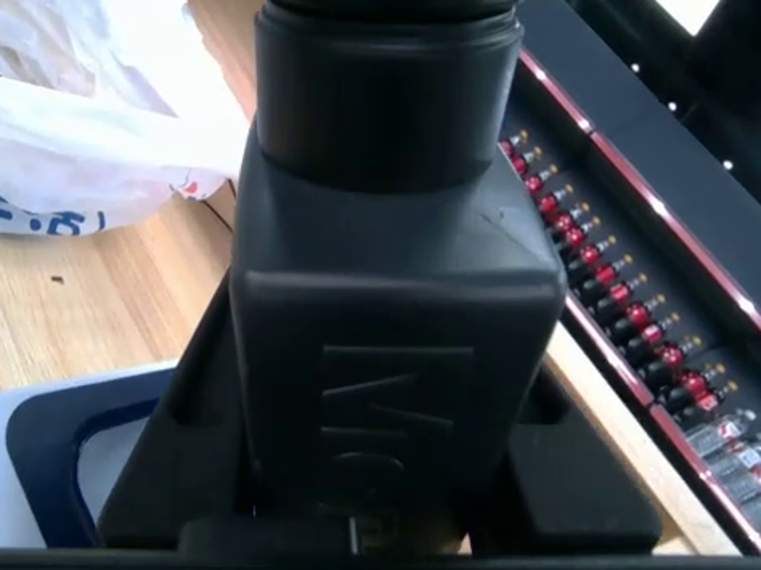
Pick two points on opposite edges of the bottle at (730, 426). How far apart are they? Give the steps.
Real size ≈ 19.4 cm
Edge pixels: (692, 446), (755, 414)
Apparent size = √((755 - 692)² + (446 - 414)²) = 71 px
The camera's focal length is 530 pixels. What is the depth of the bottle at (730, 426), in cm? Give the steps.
Distance = focal length × real size / apparent size = 530 × 19.4 / 71 = 144.8 cm
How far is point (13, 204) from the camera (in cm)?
20.5
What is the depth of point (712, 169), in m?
1.652
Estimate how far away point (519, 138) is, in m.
1.837
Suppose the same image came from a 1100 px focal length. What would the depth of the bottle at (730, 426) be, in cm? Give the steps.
Distance = focal length × real size / apparent size = 1100 × 19.4 / 71 = 300.6 cm
